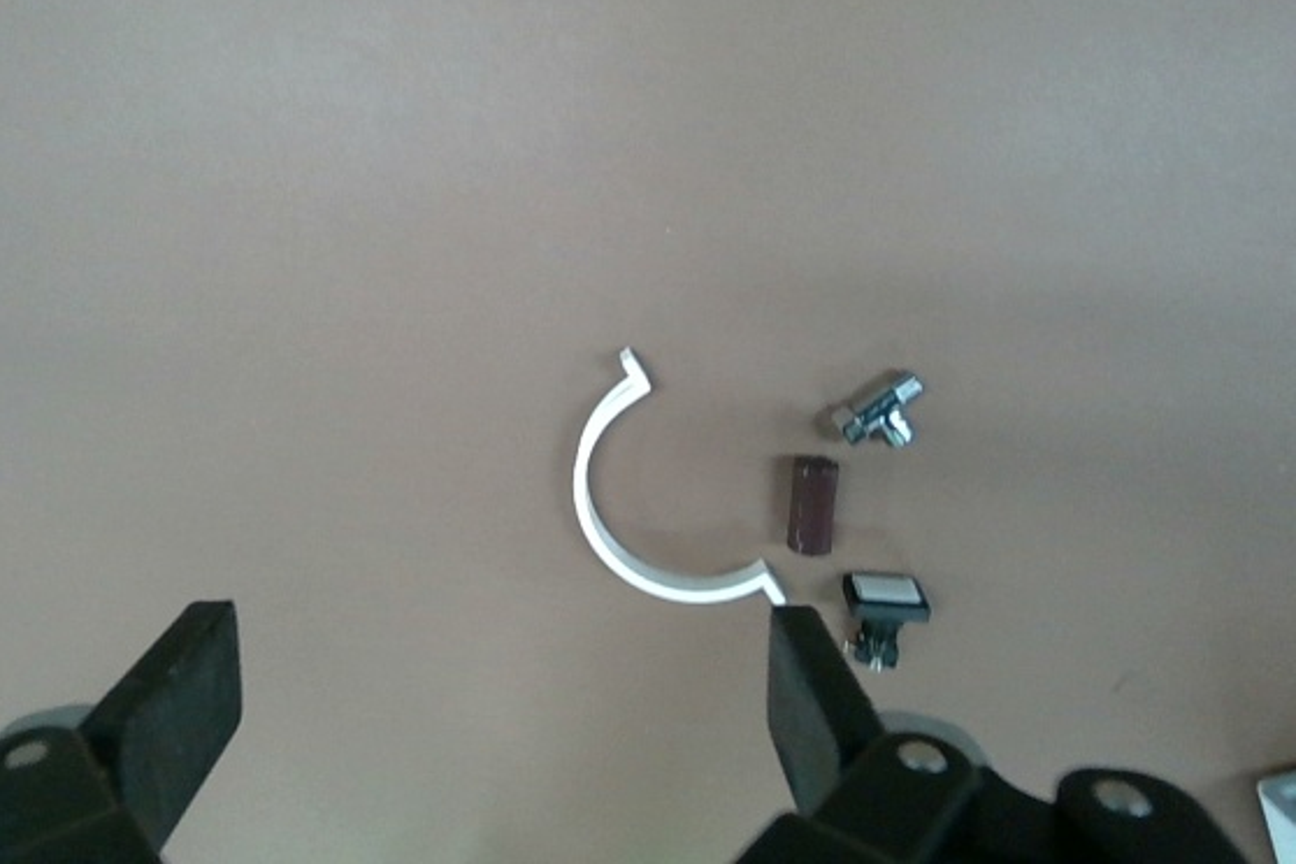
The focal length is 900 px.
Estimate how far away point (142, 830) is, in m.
0.084
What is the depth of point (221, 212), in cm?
60.9
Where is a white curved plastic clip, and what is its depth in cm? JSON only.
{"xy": [756, 579], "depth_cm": 60.5}
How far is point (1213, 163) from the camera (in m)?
0.554
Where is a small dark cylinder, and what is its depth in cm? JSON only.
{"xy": [814, 491], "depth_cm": 58.5}
